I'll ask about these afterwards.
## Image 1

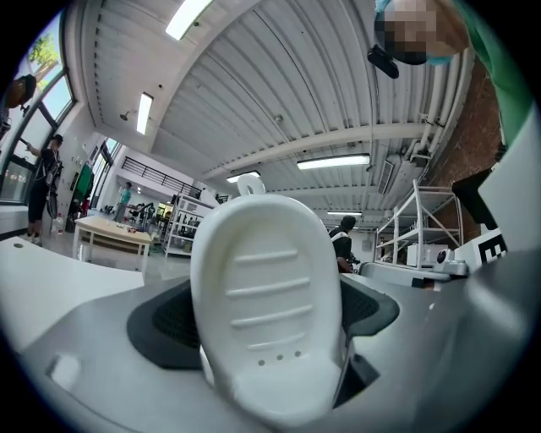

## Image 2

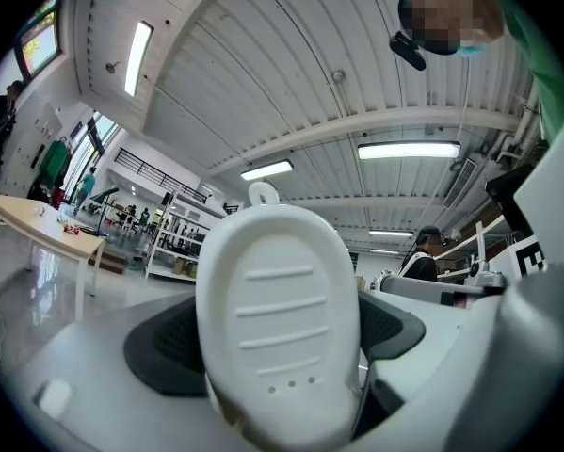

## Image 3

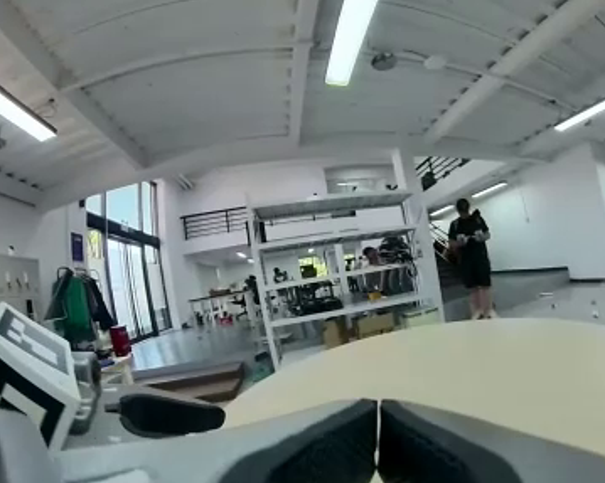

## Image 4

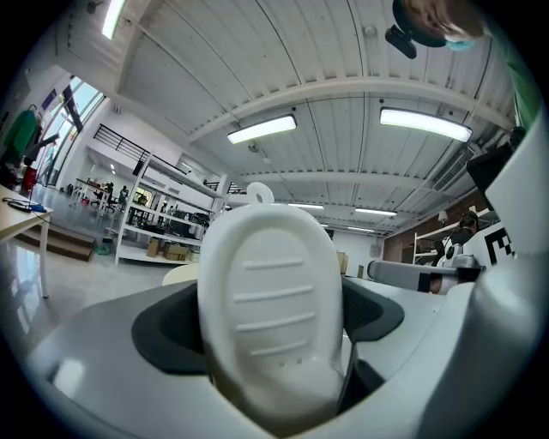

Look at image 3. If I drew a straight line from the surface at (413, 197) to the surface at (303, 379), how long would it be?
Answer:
I'd say 2.92 m.
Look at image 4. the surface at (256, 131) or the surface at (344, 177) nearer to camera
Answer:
Closer: the surface at (256, 131)
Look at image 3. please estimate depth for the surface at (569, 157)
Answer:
3.01 m or so.
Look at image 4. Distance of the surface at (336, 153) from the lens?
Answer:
Roughly 2.14 m.
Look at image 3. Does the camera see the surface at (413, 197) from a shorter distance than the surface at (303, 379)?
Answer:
no
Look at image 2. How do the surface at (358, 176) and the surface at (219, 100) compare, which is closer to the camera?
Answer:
I'd say the surface at (219, 100).
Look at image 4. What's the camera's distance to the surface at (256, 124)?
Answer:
I'd estimate 1.56 m.
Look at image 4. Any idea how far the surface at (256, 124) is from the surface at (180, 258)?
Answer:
About 2.81 m.
